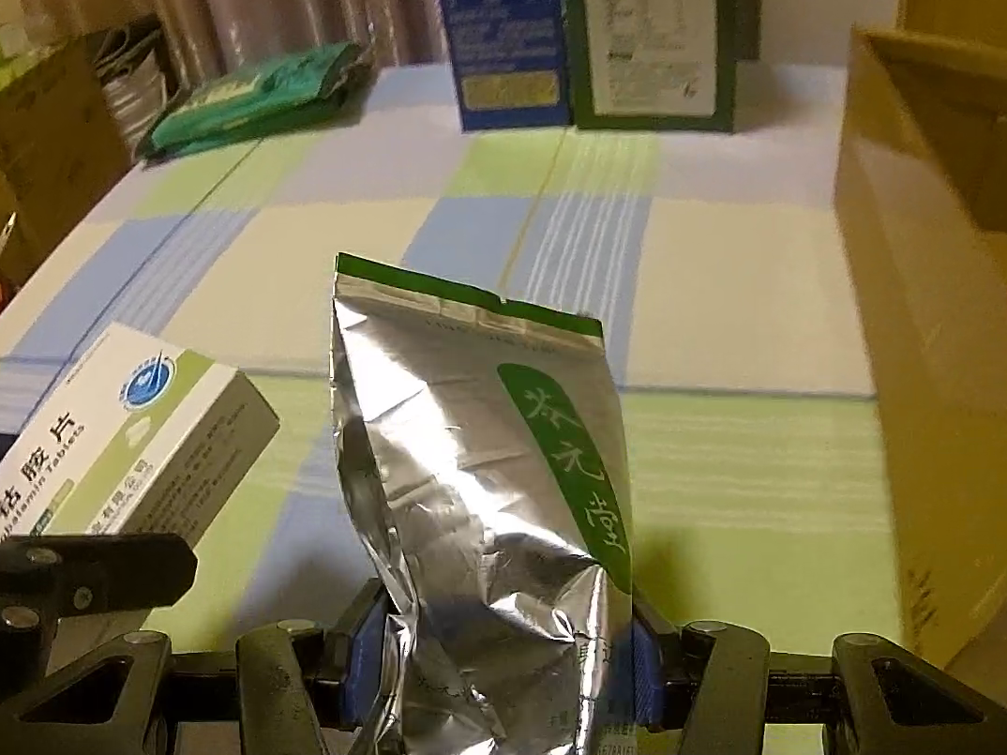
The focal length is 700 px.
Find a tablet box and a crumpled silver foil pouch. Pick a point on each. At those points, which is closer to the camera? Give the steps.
Tablet box: at (127, 436), depth ≈ 16.4 cm
Crumpled silver foil pouch: at (474, 455), depth ≈ 12.2 cm
Comparison: 12.2 < 16.4
Closer to the camera: crumpled silver foil pouch
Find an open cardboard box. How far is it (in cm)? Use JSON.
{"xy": [999, 380], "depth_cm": 15.7}
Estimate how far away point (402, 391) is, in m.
0.129
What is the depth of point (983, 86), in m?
0.308
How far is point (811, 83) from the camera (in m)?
0.554
